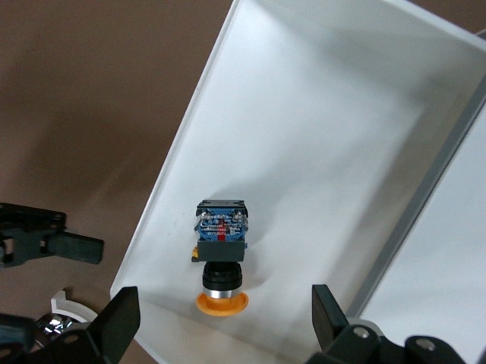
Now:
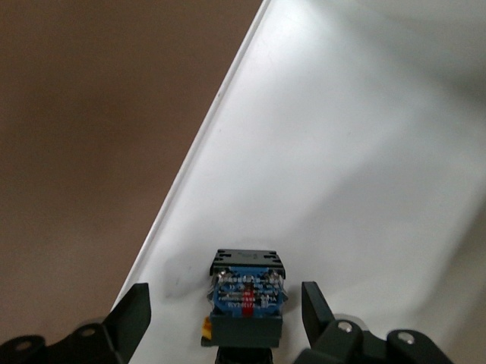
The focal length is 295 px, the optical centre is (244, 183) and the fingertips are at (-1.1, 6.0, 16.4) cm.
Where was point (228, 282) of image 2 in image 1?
[207, 219]
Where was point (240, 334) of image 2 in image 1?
[217, 253]
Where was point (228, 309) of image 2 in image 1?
[208, 236]
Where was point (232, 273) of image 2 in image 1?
[210, 212]
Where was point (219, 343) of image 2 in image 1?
[204, 259]
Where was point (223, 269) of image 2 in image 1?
[204, 210]
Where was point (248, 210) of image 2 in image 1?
[224, 170]
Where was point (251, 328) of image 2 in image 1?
[225, 249]
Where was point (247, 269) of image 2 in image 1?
[220, 210]
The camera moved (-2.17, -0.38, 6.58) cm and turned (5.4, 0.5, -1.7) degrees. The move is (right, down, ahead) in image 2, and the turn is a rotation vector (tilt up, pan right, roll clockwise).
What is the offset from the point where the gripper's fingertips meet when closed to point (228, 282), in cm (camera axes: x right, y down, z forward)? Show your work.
Match in image 1: (207, 219)
Lens distortion: small
With the camera's turn undone = (207, 219) rotated by (-5.4, -0.5, 1.7) degrees = (202, 247)
Disparity in y = 247 - 282 = -35 px
Pixels from centre = 247 - 183 = 64 px
Depth = (focal length × move down - pixels from centre × move ahead) / disparity = (295 × (-0.38) - 64 × 6.58) / (-35) = (-112.1 - 421.12) / (-35) = -533.22 / (-35) = 15.2 cm
Right of the camera = (x - centre x) × depth / focal length = (228 - 244) × 15.2 / 295 = -0.8 cm
Down from the camera = (y - centre y) × depth / focal length = (282 - 183) × 15.2 / 295 = 5.1 cm
From the fingertips = (right, down, depth) - fingertips = (-0.8, 5.1, 15.2) - (-1.1, 6.0, 16.4) = (0.3, -0.9, -1.2) cm
Is that point where the fingertips would close? yes
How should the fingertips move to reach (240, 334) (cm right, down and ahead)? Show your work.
Match in image 1: (217, 253)
Lens distortion: small
With the camera's turn undone = (217, 253) rotated by (-5.4, -0.5, 1.7) degrees = (211, 282)
Disparity in y = 282 - 334 = -52 px
Pixels from centre = 282 - 183 = 99 px
Depth = (focal length × move down - pixels from centre × move ahead) / disparity = (295 × (-0.38) - 99 × 6.58) / (-52) = (-112.1 - 651.42) / (-52) = -763.52 / (-52) = 14.7 cm
Right of the camera = (x - centre x) × depth / focal length = (240 - 244) × 14.7 / 295 = -0.2 cm
Down from the camera = (y - centre y) × depth / focal length = (334 - 183) × 14.7 / 295 = 7.5 cm
From the fingertips = (right, down, depth) - fingertips = (-0.2, 7.5, 14.7) - (-1.1, 6.0, 16.4) = (0.9, 1.5, -1.7) cm
Is that point where the fingertips would close? maybe
